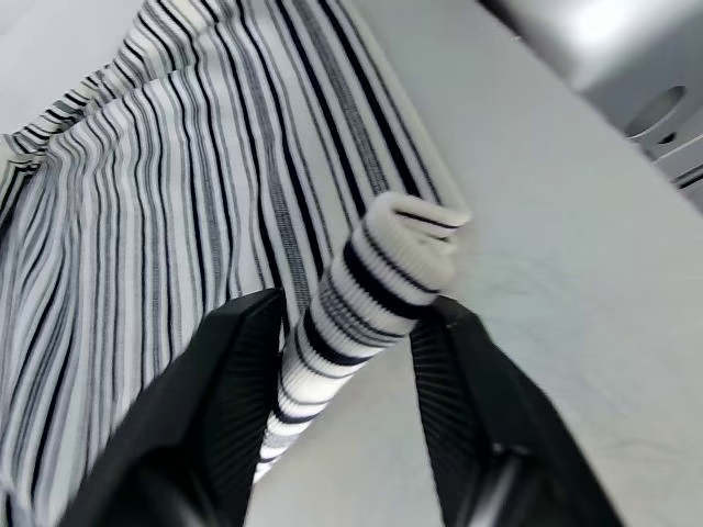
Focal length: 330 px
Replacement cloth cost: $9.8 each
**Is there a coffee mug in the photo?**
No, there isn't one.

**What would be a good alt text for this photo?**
A black two-fingered gripper pinches a fold of cloth lying on a pale surface.

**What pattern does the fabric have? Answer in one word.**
Striped

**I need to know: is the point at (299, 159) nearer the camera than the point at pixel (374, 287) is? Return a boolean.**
false

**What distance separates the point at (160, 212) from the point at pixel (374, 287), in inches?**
around 7.1 inches

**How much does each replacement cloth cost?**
Each replacement cloth costs $9.8.

